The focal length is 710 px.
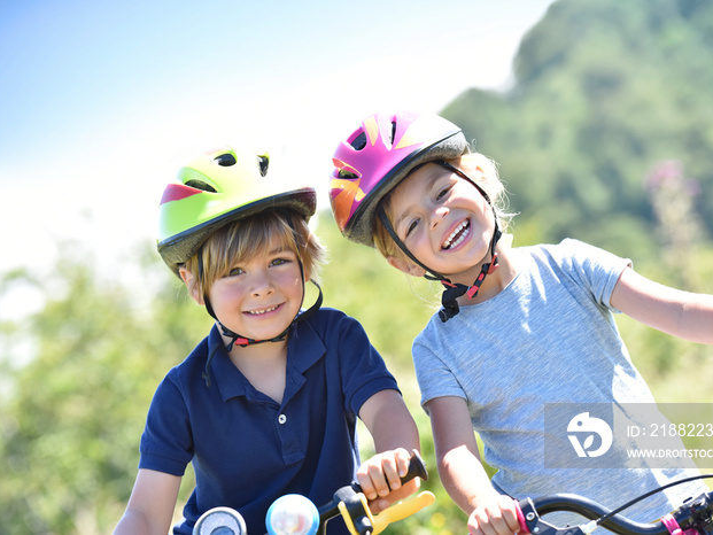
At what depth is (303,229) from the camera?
11.4ft

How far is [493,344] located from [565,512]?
0.79 metres

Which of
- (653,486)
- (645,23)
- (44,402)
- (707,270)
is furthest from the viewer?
(645,23)

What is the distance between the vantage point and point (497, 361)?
3.09 metres

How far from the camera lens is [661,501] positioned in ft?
9.54

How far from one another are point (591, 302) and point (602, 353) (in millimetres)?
229

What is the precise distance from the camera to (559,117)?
71.5m

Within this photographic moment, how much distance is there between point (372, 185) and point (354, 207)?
0.16 meters

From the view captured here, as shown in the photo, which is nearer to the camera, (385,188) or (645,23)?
(385,188)

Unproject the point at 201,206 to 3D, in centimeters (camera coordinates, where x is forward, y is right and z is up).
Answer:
(331, -72, 29)

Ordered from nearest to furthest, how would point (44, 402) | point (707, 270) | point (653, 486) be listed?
point (653, 486) → point (707, 270) → point (44, 402)

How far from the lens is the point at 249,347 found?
347cm

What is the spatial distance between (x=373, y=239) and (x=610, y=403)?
4.42 feet

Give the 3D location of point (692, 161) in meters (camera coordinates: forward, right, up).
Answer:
(64.98, 31.04, 9.80)

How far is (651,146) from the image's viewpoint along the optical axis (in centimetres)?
6632

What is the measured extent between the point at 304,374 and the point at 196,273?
73 centimetres

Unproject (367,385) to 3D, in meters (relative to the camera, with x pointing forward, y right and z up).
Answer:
(3.13, 0.05, -0.52)

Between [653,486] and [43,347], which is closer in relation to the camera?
[653,486]

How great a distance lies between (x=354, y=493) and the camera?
2.31 meters

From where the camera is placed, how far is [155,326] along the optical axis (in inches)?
825

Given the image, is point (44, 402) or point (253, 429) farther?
point (44, 402)

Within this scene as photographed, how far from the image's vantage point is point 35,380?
20.2 m

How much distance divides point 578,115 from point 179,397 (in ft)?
238
